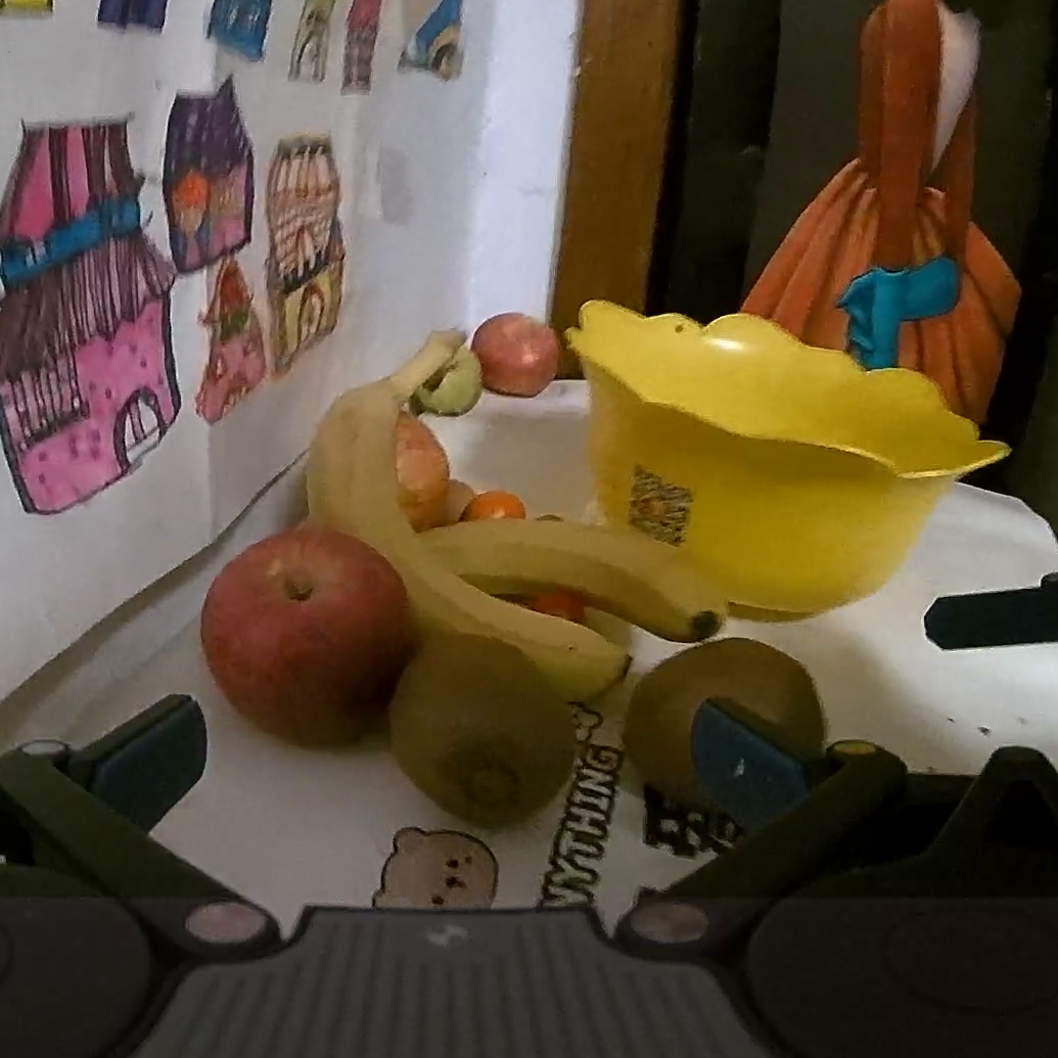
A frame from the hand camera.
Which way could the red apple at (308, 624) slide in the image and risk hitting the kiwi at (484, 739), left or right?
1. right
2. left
1

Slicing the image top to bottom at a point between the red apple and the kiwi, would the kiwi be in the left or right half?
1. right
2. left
1

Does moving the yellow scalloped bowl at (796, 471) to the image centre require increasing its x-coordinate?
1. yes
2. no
2

